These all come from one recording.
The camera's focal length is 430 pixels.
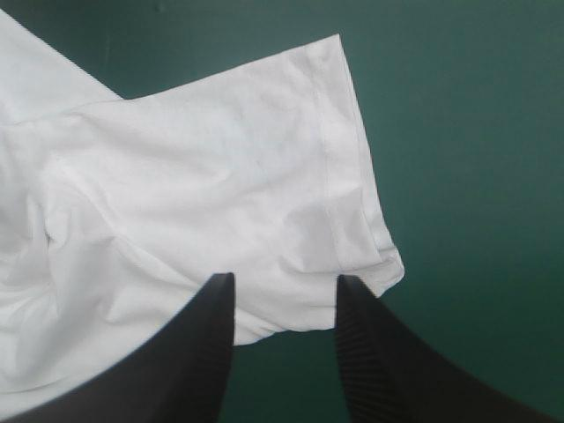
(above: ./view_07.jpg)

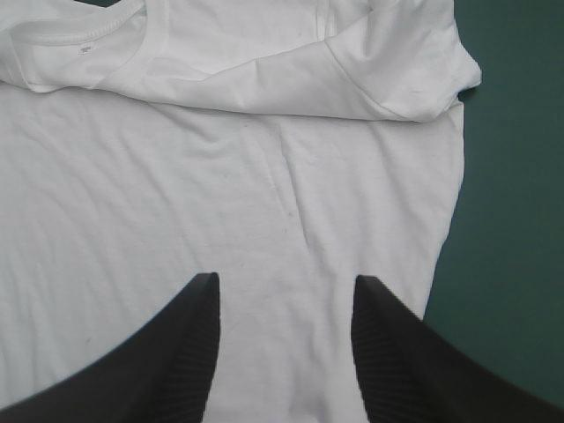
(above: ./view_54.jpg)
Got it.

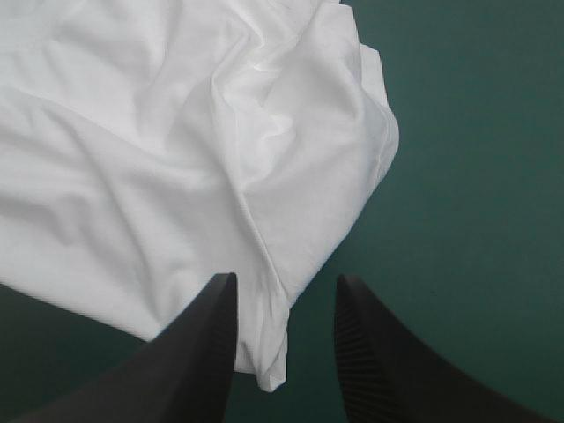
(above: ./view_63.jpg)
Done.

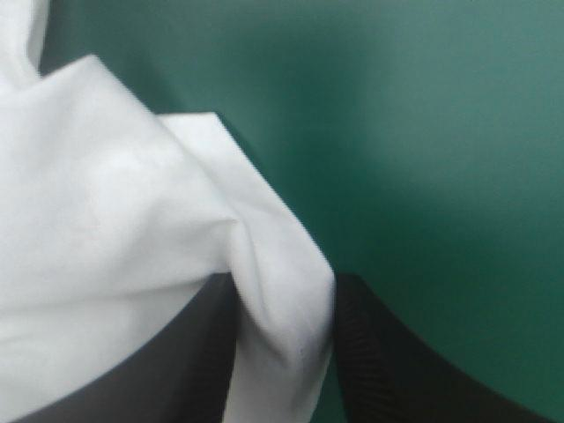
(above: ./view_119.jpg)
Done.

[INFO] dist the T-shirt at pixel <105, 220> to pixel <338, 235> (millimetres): 61
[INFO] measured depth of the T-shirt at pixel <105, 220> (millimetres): 111
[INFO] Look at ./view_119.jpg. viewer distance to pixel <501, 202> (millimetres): 113
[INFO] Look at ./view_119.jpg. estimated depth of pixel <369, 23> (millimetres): 102
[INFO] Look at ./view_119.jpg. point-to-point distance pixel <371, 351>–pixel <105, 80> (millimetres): 85
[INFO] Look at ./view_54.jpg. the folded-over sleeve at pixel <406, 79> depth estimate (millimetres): 375
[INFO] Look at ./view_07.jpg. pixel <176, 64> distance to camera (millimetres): 273
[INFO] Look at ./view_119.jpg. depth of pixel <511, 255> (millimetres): 116
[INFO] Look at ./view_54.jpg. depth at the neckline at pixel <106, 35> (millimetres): 463
